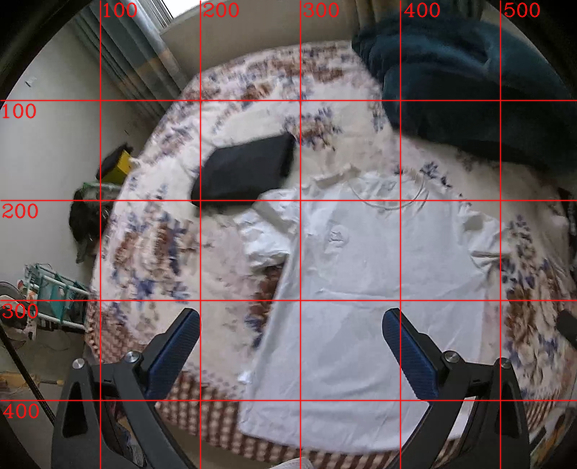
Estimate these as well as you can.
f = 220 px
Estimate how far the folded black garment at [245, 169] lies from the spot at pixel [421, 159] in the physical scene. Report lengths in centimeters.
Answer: 47.7 cm.
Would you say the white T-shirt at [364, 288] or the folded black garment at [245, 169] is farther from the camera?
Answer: The folded black garment.
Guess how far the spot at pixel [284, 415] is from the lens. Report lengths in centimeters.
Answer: 33.6 cm.
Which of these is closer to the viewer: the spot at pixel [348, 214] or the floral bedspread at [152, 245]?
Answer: The spot at pixel [348, 214].
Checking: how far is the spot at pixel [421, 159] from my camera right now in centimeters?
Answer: 47.6 cm.
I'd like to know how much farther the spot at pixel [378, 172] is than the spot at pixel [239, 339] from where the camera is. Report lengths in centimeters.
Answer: 7.0 cm.
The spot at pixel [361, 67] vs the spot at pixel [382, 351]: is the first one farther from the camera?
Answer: Yes.
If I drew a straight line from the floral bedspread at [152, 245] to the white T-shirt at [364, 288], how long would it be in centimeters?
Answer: 60.5 cm.
